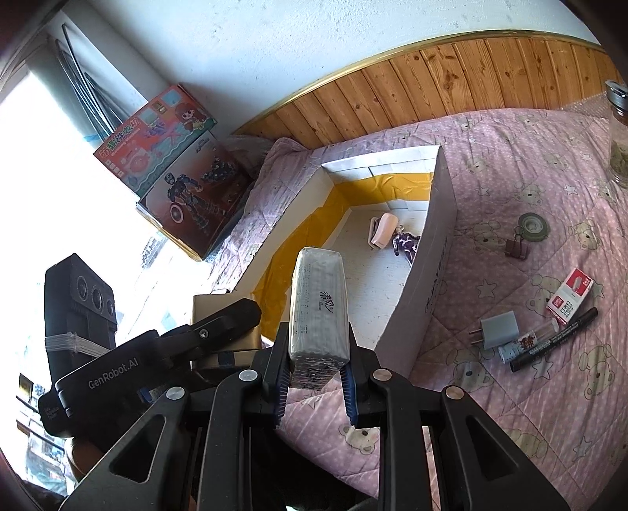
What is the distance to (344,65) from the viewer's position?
507 mm

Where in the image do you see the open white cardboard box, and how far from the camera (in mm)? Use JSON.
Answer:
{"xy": [441, 251], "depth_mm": 261}

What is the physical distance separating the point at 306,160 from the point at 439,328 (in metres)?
0.732

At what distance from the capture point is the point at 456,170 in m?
0.382

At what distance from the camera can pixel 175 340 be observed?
104 mm

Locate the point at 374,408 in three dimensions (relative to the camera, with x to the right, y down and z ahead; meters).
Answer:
(0.020, 0.047, 0.069)

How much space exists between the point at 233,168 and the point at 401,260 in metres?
0.861

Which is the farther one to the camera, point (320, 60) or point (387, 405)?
point (320, 60)

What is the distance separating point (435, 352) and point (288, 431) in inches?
8.62

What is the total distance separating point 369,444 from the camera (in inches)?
8.41

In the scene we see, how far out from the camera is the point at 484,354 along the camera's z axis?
0.203 m

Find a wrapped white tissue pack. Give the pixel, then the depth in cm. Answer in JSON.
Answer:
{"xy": [318, 310], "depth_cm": 9.8}

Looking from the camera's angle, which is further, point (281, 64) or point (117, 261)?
point (117, 261)

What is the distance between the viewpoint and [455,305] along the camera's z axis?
0.258 metres

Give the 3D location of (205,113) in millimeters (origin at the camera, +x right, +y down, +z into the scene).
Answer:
(-474, -669, 818)

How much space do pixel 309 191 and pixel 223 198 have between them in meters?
0.630

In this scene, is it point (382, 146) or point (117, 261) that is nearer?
point (382, 146)

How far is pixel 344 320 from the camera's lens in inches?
3.78

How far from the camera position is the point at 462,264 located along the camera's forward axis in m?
0.282
